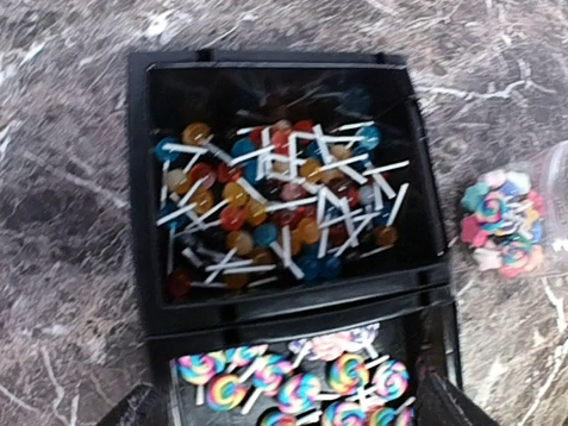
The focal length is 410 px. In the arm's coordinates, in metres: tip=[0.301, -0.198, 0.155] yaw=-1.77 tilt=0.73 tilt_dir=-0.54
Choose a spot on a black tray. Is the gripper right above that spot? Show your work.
Black tray: pixel (181, 88)
Going straight down, the gripper lands at: (225, 347)
Offset right in the picture ≈ -0.030 m
Offset up in the picture ≈ 0.125 m
Picture right, in the arm's axes = (cos(yaw), sin(yaw)) = (cos(-1.77), sin(-1.77)) = (-0.198, -0.980)
Picture up, in the arm's axes = (-sin(yaw), cos(yaw)) = (0.980, -0.198)
Move = offset right × picture right + offset up × picture up = -0.030 × (-0.198, -0.980) + 0.125 × (0.980, -0.198) = (0.128, 0.005) m
New position = tip + move = (0.301, -0.198) + (0.128, 0.005) = (0.429, -0.193) m
Distance to move = √(0.128² + 0.005²) = 0.128 m
Lined up (within 0.02 m)? 0.128 ≥ 0.02, so no
